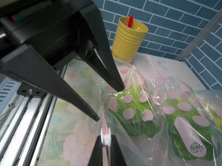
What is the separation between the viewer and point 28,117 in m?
0.22

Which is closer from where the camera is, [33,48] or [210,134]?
[33,48]

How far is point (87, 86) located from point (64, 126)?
0.453ft

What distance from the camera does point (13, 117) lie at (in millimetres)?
211

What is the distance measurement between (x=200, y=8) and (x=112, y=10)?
1.412 feet

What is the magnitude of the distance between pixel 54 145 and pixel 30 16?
24.0 centimetres

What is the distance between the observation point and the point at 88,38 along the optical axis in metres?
0.09

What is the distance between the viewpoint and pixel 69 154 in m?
0.20

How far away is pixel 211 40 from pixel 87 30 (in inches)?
29.79

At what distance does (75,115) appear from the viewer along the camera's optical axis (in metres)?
0.26

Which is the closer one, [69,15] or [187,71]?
[69,15]

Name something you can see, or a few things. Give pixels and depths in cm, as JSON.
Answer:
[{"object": "white zip slider", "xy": [105, 137], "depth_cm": 8.4}]

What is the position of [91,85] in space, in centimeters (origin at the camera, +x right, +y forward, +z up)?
(-7.3, 33.5, -0.9)

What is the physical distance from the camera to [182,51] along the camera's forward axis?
0.67 meters

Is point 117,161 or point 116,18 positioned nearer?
point 117,161

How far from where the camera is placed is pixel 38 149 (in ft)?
0.64

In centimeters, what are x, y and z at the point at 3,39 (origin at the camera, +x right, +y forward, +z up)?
(-7.3, 5.9, 2.8)

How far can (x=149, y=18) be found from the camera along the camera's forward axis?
0.51 meters
